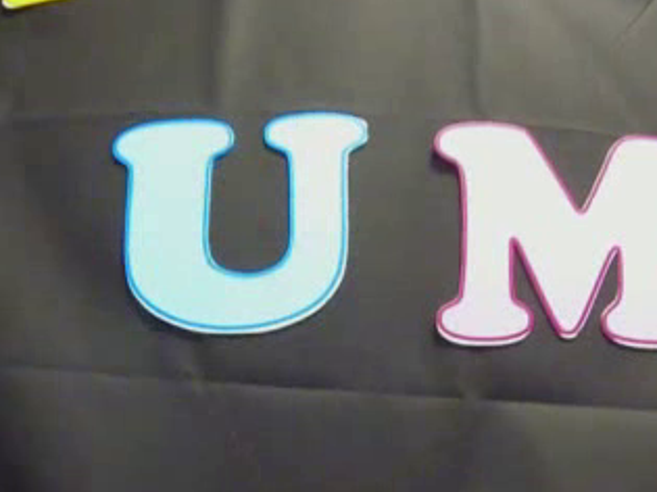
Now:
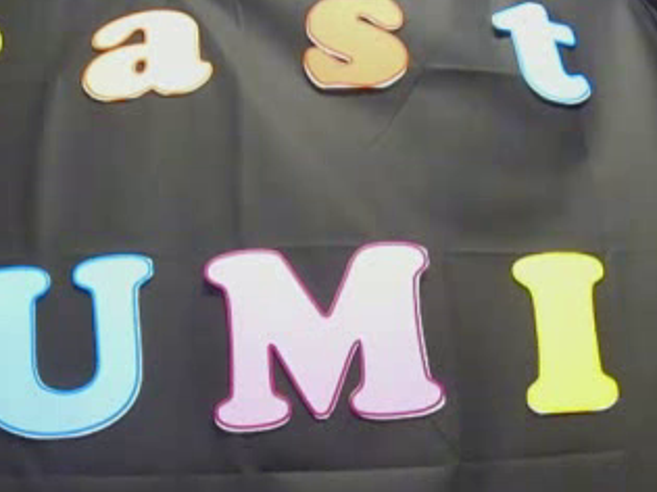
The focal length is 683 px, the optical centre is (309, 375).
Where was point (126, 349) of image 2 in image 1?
[328, 226]
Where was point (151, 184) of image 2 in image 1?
[364, 43]
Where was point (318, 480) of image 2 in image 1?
[552, 416]
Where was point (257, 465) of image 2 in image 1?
[480, 390]
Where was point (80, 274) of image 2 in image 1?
[274, 132]
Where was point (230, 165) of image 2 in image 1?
[463, 28]
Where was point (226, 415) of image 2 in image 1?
[450, 321]
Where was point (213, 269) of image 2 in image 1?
[445, 140]
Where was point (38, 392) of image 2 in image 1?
[208, 274]
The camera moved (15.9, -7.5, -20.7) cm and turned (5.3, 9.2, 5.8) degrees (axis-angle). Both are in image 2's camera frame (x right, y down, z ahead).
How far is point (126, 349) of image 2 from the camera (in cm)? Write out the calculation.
In image 1: (328, 226)
Lens distortion: too large to triangulate
Depth by eye ≈ 103.1 cm
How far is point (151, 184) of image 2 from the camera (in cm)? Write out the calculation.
In image 1: (364, 43)
Lens distortion: too large to triangulate
Depth by eye ≈ 107.0 cm
